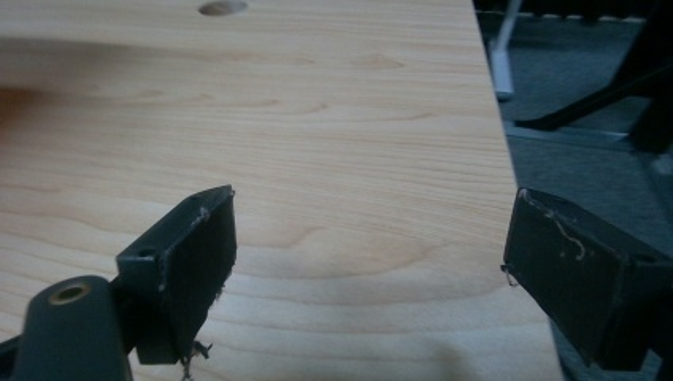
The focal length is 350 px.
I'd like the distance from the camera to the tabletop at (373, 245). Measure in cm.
14.7cm
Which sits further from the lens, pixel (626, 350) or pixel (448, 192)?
pixel (448, 192)
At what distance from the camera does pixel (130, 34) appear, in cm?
30.6cm
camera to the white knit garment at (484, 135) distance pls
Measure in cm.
There isn't a white knit garment in this view.
